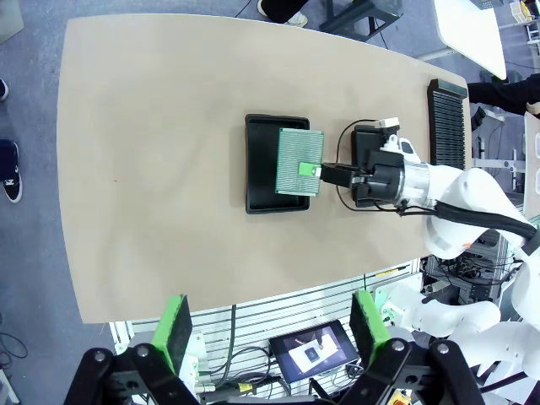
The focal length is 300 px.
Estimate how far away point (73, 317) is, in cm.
124.2
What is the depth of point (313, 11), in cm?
153.9
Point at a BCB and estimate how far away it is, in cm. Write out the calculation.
Location: (299, 160)
Endpoints: (297, 195), (301, 129)
Size in pixels = √((301 − 297)² + (195 − 129)²) = 66 px
True size ≈ 12.1 cm
Depth = focal length × true size ÷ size in pixels = 300 × 12.1 ÷ 66 = 55.0 cm
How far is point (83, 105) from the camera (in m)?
0.449
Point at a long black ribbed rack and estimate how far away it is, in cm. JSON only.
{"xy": [446, 118], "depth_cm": 79.6}
